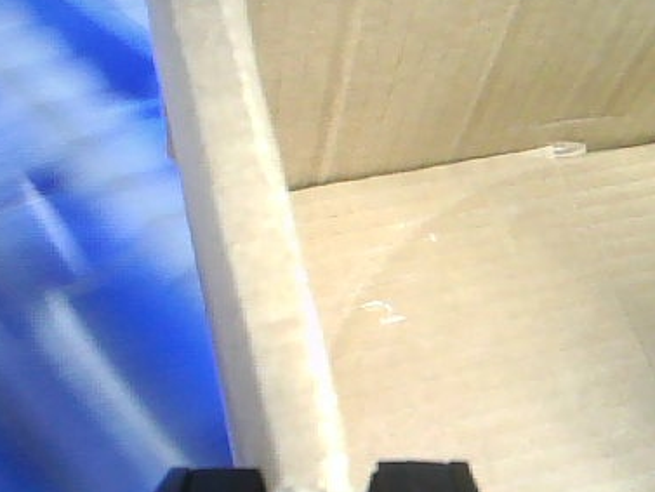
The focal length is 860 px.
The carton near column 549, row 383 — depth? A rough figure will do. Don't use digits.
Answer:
three hundred five millimetres
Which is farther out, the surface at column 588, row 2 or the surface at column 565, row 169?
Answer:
the surface at column 565, row 169
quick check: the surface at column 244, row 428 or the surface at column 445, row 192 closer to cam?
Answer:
the surface at column 244, row 428
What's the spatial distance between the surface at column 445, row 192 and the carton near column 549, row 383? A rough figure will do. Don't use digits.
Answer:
eighty-seven millimetres
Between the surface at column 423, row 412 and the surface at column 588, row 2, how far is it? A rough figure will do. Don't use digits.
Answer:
one hundred forty-eight millimetres
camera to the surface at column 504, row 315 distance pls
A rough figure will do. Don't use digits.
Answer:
three hundred seventeen millimetres
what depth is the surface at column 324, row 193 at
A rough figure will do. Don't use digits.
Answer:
three hundred thirty-eight millimetres
